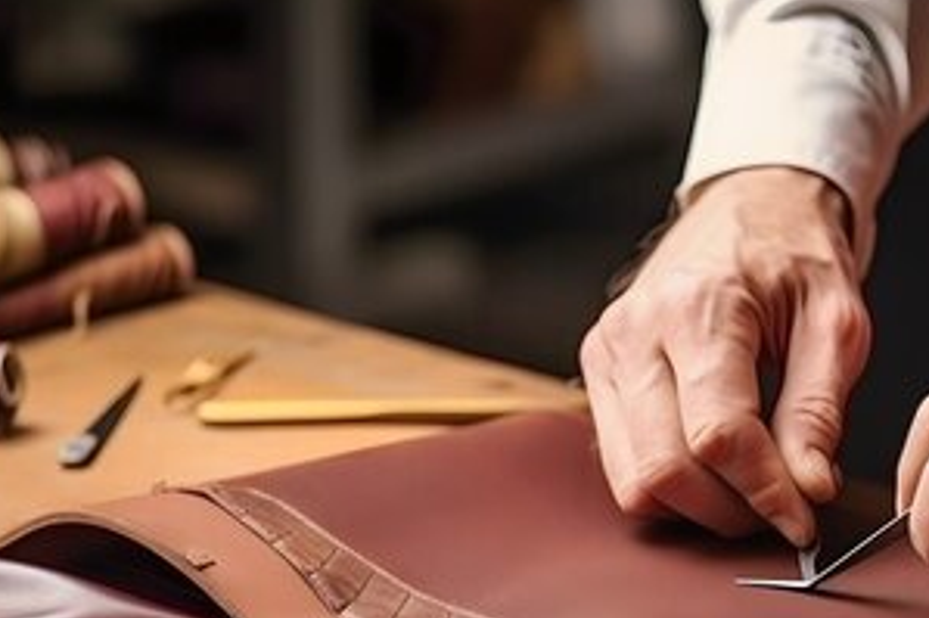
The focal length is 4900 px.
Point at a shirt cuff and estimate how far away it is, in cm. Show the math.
Location: (800, 113)
Edge pixels: (706, 76), (893, 150)
Apparent size = √((893 - 706)² + (150 - 76)²) = 201 px
Actual size ≈ 8.7 cm
Distance = focal length × actual size / apparent size = 4900 × 8.7 / 201 = 212.1 cm
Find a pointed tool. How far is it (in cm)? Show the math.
Location: (837, 563)
Edge pixels: (741, 585), (905, 529)
Apparent size = √((905 - 741)² + (585 - 529)²) = 173 px
Actual size ≈ 6.5 cm
Distance = focal length × actual size / apparent size = 4900 × 6.5 / 173 = 184.1 cm
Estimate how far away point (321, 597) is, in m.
1.830
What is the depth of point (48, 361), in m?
2.240
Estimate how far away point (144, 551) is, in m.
1.868
